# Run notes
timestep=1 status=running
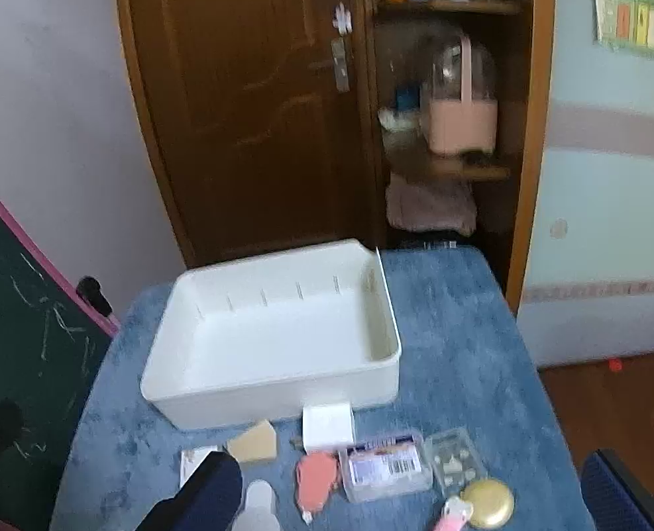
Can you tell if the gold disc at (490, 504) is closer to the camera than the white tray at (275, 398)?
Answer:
Yes.
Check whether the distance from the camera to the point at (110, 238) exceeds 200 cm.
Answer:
No.
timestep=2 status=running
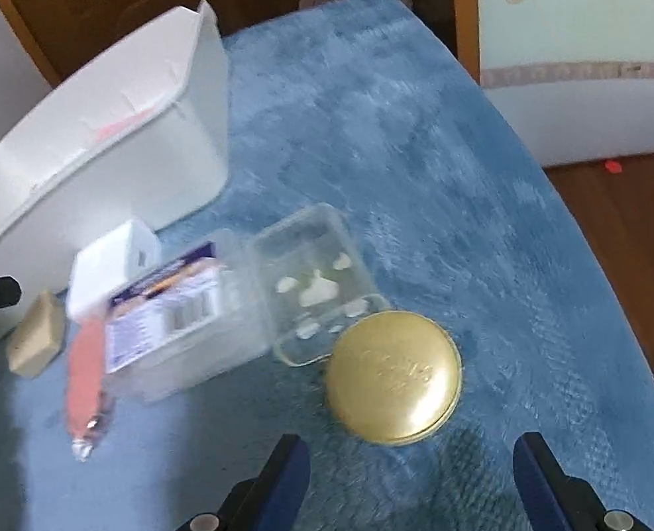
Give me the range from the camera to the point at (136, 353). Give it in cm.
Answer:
Approximately 16.9 cm.
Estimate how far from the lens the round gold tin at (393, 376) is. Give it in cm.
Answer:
Approximately 14.2 cm.
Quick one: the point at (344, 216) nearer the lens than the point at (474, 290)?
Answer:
No.
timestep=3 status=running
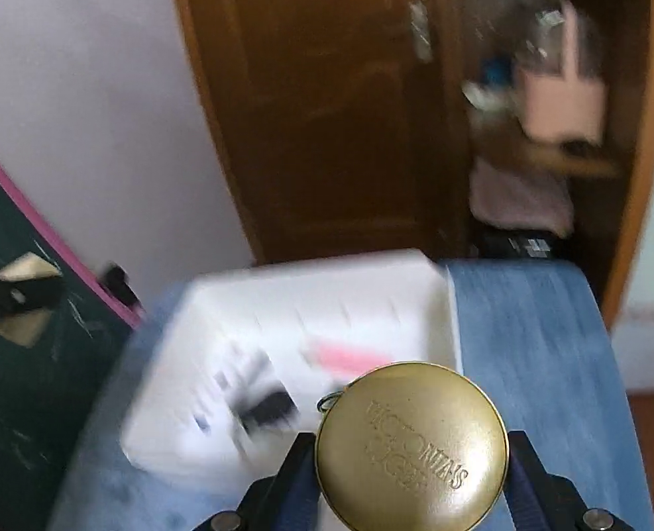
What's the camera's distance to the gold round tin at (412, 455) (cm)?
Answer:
Approximately 9.2 cm.
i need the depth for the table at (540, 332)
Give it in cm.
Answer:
Approximately 40.3 cm.
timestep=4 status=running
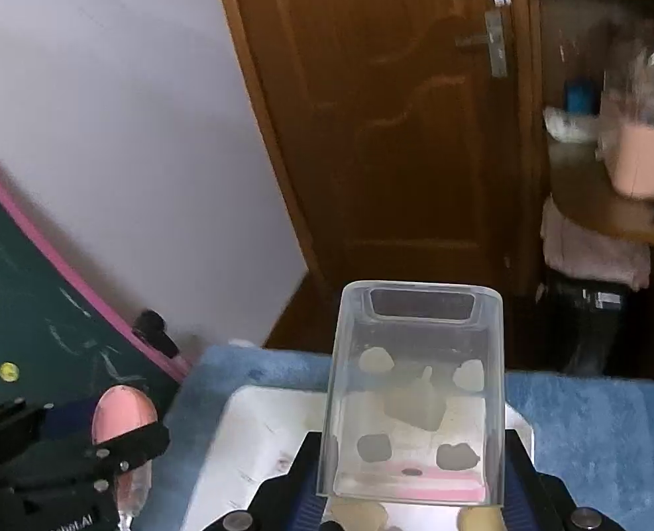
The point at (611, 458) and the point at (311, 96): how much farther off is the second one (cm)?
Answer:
Approximately 92.1 cm.
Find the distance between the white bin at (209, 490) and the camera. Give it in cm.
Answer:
Approximately 35.1 cm.
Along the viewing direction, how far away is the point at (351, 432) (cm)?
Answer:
Approximately 10.0 cm.
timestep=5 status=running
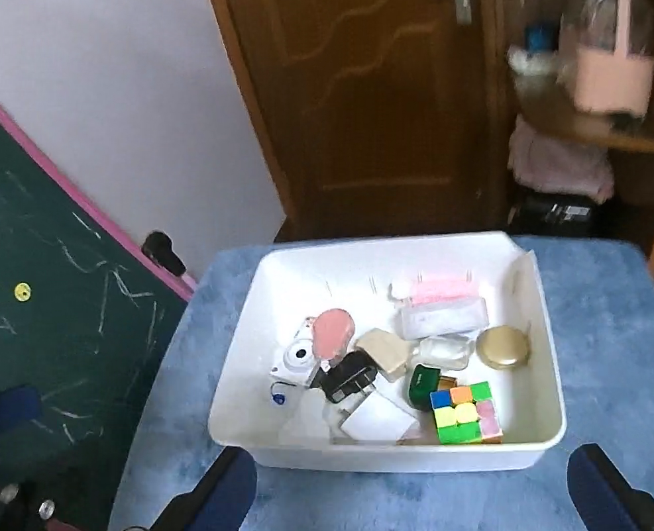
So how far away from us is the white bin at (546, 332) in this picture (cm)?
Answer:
Approximately 30.9 cm.
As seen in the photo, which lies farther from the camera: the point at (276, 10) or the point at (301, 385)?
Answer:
The point at (276, 10).
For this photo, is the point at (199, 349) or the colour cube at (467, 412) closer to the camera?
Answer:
The colour cube at (467, 412).
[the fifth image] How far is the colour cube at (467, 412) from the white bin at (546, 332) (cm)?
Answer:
Approximately 9.8 cm.
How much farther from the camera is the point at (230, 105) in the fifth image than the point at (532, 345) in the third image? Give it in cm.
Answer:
93.8 cm.
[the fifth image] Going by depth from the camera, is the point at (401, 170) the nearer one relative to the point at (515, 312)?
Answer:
No.
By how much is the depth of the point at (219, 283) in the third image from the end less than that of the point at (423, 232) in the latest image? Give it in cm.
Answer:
115.8 cm.
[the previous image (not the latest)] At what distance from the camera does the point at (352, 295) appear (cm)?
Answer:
Approximately 12.2 cm.
